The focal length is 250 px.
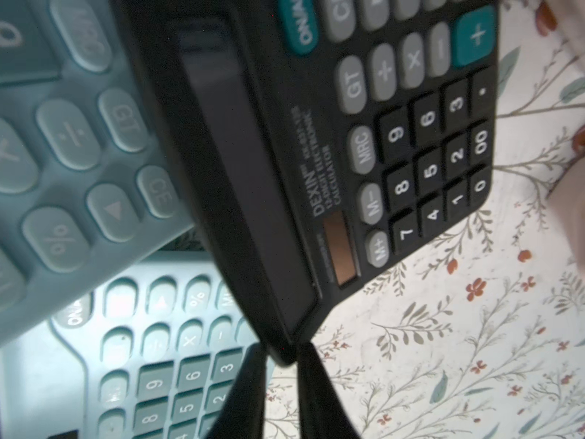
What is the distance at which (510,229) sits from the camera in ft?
0.569

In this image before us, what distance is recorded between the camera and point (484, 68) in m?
0.104

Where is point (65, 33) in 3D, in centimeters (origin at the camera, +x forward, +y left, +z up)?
(5.9, 5.7, 4.3)

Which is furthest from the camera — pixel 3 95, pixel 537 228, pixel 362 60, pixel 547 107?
pixel 537 228

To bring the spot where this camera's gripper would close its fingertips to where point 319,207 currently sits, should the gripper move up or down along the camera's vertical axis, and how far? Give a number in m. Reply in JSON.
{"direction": "up", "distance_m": 0.053}

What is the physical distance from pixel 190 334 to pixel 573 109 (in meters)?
0.244

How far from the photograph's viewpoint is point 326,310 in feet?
0.345

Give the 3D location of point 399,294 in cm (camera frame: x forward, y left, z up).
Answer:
(17.3, -7.3, -4.8)

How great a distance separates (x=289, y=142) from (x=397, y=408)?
0.239 meters

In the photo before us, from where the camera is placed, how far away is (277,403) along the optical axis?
18.2cm

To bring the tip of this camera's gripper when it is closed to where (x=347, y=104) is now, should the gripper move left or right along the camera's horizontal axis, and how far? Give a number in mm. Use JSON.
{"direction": "right", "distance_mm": 21}

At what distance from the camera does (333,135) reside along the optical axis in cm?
8.5

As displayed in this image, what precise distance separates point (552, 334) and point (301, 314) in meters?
0.263

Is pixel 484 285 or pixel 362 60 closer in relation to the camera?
pixel 362 60

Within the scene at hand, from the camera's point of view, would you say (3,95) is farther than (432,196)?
No

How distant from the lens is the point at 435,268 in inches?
6.78

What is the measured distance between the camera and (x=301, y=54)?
0.073 m

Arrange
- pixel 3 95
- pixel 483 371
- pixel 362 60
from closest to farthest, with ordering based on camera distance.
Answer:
pixel 3 95 → pixel 362 60 → pixel 483 371

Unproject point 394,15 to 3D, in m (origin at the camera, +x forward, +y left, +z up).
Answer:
(0.082, -0.034, 0.064)

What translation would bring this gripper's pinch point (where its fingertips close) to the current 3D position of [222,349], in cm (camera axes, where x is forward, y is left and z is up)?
(3.2, 3.4, -1.4)

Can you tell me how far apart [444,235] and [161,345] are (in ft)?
0.566

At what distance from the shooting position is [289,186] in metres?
0.082

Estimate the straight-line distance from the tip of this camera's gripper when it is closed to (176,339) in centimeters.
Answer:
5.4

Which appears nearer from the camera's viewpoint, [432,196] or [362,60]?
[362,60]

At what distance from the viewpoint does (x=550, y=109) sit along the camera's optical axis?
0.148m

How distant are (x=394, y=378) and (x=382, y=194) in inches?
6.59

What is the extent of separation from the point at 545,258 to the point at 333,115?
0.213 metres
